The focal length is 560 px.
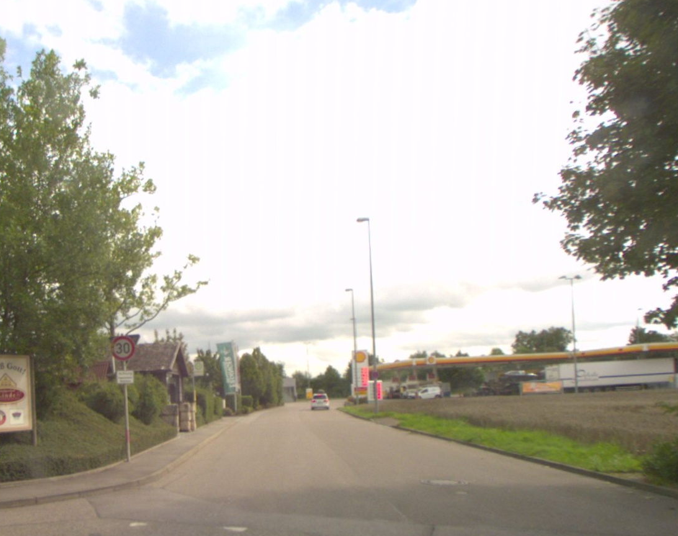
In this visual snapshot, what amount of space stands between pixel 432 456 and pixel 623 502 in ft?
22.5

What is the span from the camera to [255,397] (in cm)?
5828

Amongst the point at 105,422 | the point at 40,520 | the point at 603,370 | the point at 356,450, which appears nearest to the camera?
the point at 40,520

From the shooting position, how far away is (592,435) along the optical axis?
16.0m

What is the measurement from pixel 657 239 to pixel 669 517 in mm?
3875

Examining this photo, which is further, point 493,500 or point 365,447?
point 365,447

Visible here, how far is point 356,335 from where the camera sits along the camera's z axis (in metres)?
60.6

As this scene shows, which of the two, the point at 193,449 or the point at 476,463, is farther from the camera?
the point at 193,449

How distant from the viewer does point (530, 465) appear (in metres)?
14.0

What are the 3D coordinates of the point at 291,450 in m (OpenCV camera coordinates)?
(-1.51, 5.75, 17.91)

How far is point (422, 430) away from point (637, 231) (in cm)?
1571

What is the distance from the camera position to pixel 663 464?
33.3ft

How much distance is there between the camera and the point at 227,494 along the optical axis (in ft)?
31.3

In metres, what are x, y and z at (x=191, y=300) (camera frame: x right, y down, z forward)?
(-8.00, 1.49, 30.34)

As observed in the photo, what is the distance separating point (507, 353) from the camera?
87915mm

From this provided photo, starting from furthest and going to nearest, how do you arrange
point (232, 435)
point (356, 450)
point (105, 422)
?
point (232, 435) > point (356, 450) > point (105, 422)

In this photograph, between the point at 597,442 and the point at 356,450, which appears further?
the point at 356,450

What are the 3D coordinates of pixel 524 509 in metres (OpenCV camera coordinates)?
(2.70, 3.63, 9.07)

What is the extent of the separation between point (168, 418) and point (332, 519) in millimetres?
13320

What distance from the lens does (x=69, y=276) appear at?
9.67 meters

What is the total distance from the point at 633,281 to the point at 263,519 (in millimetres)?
7927

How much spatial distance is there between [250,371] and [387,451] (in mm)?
42091

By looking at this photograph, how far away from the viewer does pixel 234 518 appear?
747 cm
